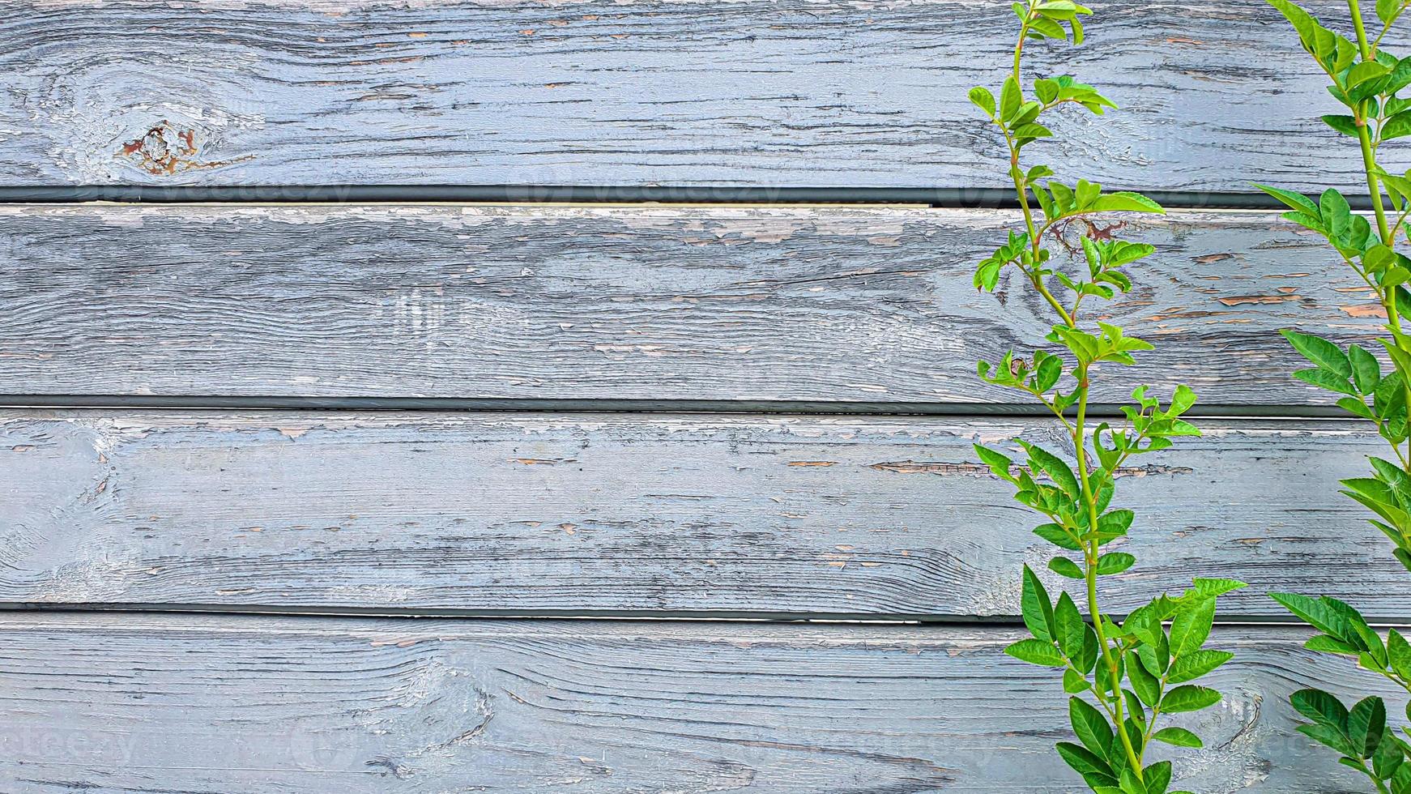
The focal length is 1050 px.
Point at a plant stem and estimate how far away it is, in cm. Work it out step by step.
Location: (1093, 570)
Edge pixels: (1078, 369), (1140, 782)
Apparent span = √((1140 - 1078)² + (782 - 369)²) = 418 px
Real span ≈ 25.0 cm
Depth = focal length × real span / apparent span = 1050 × 25.0 / 418 = 62.8 cm
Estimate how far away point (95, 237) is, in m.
0.721
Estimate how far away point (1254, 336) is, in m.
0.712
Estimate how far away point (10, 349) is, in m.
0.724
